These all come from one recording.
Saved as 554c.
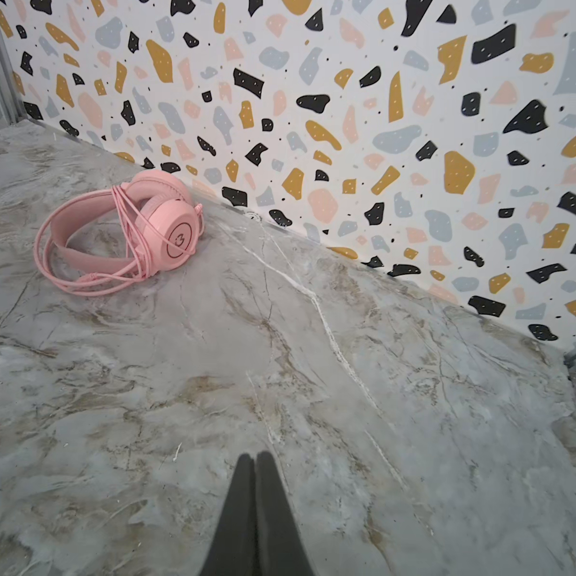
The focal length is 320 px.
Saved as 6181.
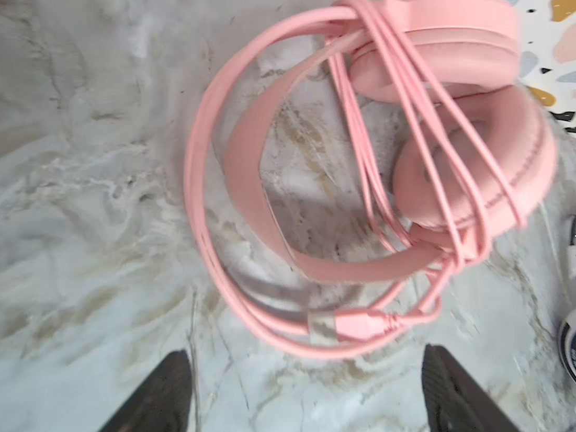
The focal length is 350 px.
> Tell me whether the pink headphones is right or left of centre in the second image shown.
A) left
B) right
B
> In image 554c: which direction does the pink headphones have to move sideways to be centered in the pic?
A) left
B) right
B
